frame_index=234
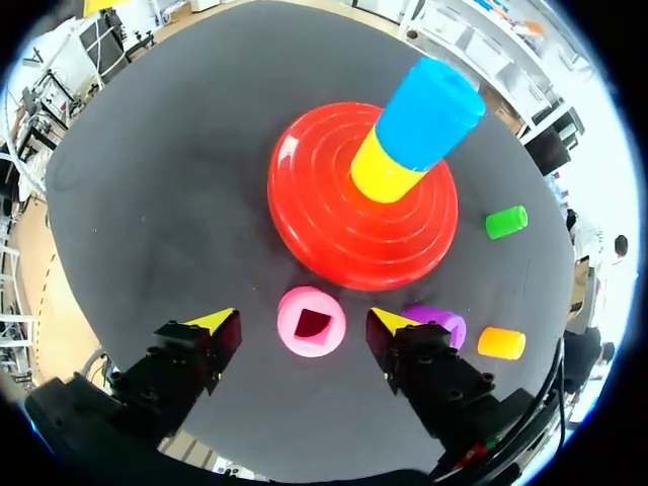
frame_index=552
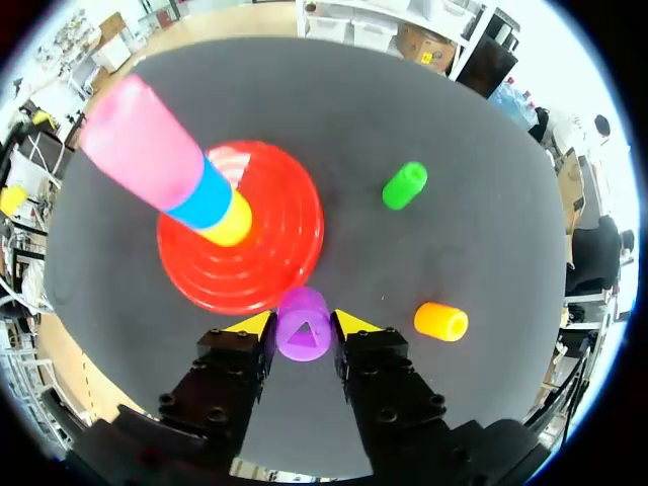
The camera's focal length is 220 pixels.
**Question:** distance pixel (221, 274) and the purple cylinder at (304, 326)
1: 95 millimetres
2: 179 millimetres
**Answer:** 1

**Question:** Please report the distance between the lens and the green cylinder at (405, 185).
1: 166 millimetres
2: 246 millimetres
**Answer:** 1

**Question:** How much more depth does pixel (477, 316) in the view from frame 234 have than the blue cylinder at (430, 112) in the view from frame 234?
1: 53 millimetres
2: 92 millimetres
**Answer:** 2

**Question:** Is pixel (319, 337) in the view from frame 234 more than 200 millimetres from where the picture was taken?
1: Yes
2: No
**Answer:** 2

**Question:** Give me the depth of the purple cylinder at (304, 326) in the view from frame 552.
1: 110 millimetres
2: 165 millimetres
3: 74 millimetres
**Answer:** 1

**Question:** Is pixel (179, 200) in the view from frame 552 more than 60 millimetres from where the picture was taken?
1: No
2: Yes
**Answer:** 2

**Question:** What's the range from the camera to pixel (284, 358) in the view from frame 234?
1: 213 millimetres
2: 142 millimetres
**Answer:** 2

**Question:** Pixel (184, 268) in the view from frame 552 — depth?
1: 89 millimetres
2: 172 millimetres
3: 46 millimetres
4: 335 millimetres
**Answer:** 2

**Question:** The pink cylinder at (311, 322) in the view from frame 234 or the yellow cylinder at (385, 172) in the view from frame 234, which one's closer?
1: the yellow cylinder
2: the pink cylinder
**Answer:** 2

